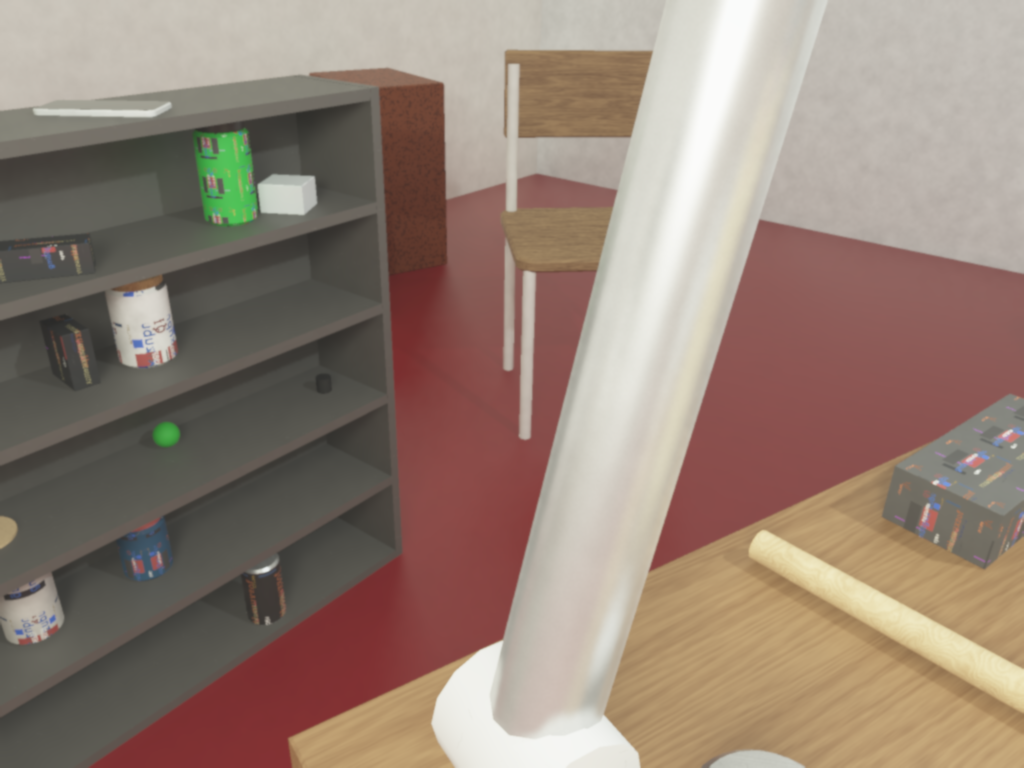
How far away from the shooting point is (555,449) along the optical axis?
33.9cm

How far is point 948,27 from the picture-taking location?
311.6 cm

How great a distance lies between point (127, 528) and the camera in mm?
1182

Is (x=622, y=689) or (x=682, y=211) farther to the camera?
(x=622, y=689)

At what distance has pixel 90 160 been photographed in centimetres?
117.2

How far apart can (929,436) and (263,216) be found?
1703 mm

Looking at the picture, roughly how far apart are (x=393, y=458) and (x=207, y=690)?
1.619 ft

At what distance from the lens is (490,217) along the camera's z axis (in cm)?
377.4

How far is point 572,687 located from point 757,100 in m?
0.23

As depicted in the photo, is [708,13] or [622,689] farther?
[622,689]

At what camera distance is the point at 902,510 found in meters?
0.71

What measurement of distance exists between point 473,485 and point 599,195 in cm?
254.4

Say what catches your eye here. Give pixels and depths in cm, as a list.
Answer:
- box (966, 486): 68.0 cm

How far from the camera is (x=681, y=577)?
2.154 ft

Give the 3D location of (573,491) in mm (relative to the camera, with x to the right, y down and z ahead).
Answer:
(23, 41, 328)

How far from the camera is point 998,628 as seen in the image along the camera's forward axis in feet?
2.01

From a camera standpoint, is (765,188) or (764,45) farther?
(765,188)

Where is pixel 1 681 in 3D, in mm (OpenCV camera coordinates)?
(-683, 398, 1147)
